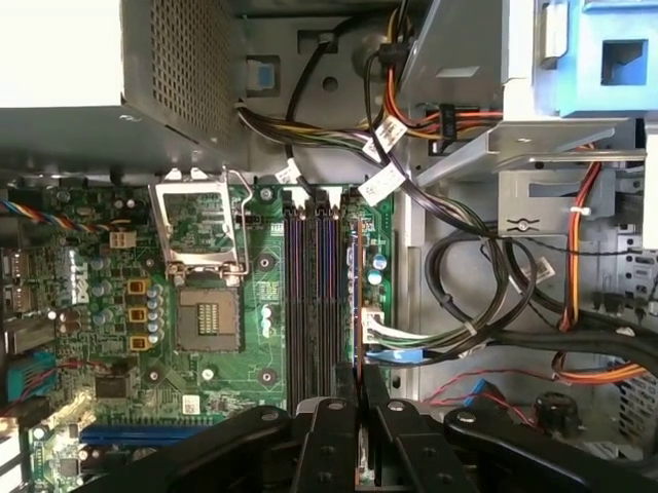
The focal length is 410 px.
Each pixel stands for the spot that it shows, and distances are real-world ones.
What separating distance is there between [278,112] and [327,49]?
0.166 ft

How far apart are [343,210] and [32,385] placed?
0.735ft

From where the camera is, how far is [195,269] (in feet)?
0.84

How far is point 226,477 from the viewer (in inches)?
3.61

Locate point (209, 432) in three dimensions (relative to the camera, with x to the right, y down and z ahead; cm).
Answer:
(-2.9, 4.3, 9.6)

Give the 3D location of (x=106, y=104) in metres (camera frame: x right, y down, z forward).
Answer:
(-0.064, -0.042, 0.114)

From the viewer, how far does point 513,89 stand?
10.7 centimetres

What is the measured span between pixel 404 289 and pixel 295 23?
18.6 cm

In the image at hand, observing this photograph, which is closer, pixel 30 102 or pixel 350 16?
pixel 30 102

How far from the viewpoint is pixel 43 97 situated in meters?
0.12

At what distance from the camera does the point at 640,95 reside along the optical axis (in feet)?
0.32

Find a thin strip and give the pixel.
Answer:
(359, 307)

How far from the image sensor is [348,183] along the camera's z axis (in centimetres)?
25.7

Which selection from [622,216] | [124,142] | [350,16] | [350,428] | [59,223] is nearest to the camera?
[350,428]

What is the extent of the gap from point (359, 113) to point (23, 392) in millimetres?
271

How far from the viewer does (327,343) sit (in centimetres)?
25.7

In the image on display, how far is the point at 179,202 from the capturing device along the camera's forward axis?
0.26 metres

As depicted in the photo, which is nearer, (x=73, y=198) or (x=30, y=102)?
(x=30, y=102)
